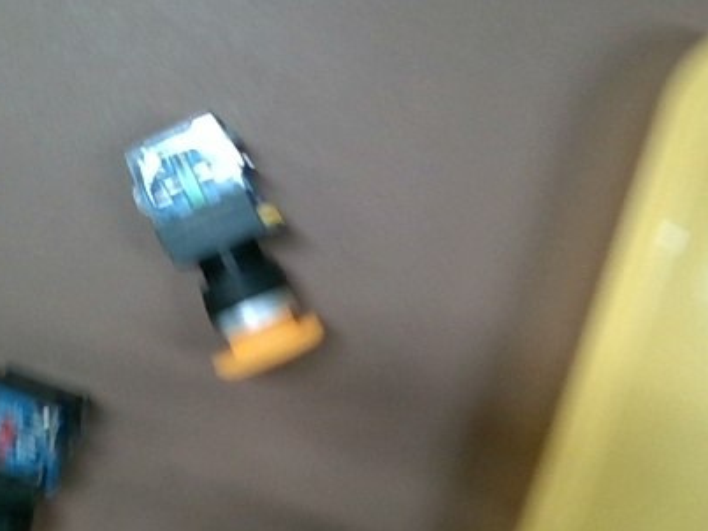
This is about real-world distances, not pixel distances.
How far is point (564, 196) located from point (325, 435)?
0.399ft

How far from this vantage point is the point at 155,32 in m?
0.24

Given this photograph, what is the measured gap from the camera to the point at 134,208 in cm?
24.4

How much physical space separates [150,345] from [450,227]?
118 mm

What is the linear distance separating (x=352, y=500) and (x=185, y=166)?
13.6 centimetres

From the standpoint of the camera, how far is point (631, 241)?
8.67 inches

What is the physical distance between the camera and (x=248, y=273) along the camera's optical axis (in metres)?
0.22

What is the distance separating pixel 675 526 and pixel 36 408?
0.24m

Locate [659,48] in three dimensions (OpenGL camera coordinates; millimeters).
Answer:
(105, 74, -243)

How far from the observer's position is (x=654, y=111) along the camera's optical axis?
0.24 metres

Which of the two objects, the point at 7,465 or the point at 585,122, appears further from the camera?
the point at 585,122

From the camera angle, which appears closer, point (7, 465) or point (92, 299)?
point (7, 465)

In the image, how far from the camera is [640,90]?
24.4cm

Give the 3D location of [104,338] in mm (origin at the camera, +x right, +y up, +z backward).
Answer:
(-93, -27, -246)

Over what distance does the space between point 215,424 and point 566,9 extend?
193mm

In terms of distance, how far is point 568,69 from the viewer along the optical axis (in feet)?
0.80

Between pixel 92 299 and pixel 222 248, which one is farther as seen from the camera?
pixel 92 299

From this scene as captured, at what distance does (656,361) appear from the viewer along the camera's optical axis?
0.25 meters

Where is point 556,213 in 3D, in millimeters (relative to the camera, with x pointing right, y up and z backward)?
(71, 18, -246)

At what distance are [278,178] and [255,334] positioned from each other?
60 mm

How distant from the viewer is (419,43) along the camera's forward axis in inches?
9.51
